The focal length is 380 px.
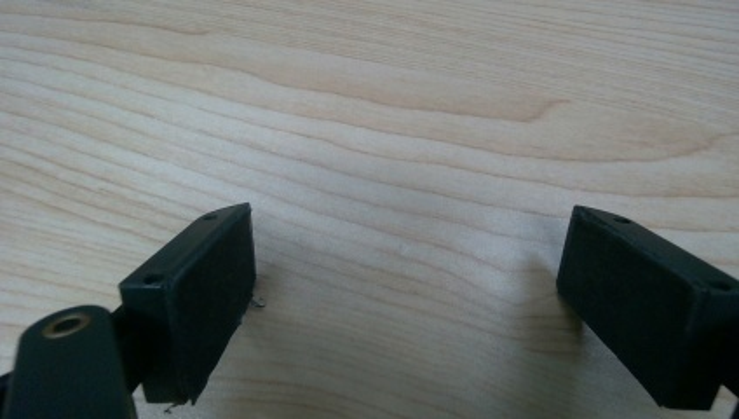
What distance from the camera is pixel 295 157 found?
0.394ft

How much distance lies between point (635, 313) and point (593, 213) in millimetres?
22

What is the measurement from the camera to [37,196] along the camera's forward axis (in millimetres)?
115

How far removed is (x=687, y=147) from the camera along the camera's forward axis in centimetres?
12.0

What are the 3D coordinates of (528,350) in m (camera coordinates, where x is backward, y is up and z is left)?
(-0.093, -0.035, -0.039)

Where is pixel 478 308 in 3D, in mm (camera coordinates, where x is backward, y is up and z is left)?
(-98, -26, -28)

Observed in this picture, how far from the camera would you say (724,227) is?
0.107 meters

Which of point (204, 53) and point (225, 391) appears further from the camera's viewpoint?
point (204, 53)

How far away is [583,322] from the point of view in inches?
3.76

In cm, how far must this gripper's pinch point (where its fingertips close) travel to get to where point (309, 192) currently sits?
2.9

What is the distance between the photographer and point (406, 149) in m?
0.121

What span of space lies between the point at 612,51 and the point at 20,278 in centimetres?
20.5

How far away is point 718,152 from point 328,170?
123mm

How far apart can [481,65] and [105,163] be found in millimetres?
132

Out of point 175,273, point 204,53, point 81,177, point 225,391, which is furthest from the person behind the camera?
point 204,53

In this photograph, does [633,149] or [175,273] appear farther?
[633,149]

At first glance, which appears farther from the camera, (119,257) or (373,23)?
(373,23)

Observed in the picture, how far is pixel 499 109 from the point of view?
128 millimetres

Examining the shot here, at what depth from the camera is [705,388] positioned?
0.197 ft

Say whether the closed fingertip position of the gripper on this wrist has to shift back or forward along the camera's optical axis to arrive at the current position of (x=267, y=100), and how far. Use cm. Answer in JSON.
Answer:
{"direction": "forward", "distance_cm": 1.9}

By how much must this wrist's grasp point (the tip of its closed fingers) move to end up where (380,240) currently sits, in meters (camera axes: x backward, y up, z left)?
(0.006, -0.002, 0.005)

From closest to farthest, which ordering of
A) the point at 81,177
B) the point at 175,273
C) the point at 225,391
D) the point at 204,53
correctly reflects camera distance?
the point at 175,273 < the point at 225,391 < the point at 81,177 < the point at 204,53

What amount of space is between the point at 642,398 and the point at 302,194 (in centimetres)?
10.0

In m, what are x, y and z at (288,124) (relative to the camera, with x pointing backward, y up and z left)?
(-0.126, 0.028, 0.027)

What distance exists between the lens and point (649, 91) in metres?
0.131

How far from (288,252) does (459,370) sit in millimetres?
54

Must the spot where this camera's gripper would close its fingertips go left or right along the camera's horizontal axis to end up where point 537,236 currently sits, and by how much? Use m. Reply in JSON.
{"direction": "right", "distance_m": 0.039}
